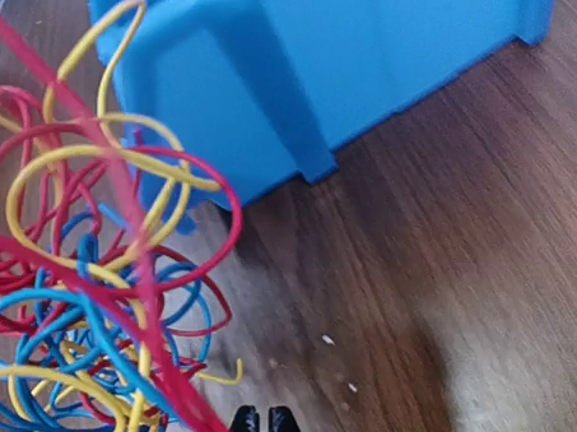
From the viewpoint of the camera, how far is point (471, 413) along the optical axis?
0.139 metres

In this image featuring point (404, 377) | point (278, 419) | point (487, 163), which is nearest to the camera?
point (278, 419)

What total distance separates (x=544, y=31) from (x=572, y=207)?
95 mm

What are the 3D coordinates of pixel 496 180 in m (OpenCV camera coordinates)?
(0.090, -0.014, 0.172)

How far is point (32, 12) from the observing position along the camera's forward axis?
43.5 centimetres

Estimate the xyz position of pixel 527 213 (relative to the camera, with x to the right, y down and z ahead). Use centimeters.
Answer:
(10.0, 0.0, 16.2)

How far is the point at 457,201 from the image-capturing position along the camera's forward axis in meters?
0.174

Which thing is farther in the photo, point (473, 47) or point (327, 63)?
point (473, 47)

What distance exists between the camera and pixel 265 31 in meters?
0.122

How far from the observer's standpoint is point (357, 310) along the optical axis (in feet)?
0.558

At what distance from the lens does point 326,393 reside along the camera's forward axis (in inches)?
6.28

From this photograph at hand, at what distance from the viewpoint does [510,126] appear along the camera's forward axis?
0.586ft

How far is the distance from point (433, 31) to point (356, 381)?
14.5cm

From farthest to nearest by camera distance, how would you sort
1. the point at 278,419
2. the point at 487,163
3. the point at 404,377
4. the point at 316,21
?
the point at 487,163 > the point at 404,377 > the point at 316,21 > the point at 278,419

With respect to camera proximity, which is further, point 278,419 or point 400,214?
point 400,214

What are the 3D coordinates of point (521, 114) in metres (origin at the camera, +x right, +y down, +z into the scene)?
(0.110, -0.046, 0.179)

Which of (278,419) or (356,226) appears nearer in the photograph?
(278,419)

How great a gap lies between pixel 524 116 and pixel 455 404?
12.9cm

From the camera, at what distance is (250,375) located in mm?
172

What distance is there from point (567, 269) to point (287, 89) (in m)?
0.129

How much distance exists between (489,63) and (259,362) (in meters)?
0.181

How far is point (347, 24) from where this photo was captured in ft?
0.461

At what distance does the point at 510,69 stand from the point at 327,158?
107mm
